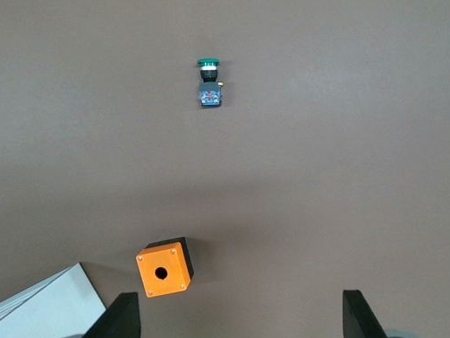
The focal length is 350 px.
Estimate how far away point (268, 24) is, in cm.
59.1
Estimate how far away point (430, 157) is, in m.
0.614
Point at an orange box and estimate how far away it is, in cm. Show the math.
Position in the image: (164, 263)
Edge pixels: (159, 242), (171, 292)
Size in pixels = sqrt((171 - 159)^2 + (292 - 242)^2) = 51 px
Physical size ≈ 9.1 cm
Depth = focal length * physical size / size in pixels = 350 * 9.1 / 51 = 62.5 cm
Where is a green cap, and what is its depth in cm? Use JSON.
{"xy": [205, 62], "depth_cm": 57.9}
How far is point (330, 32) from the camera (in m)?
0.589
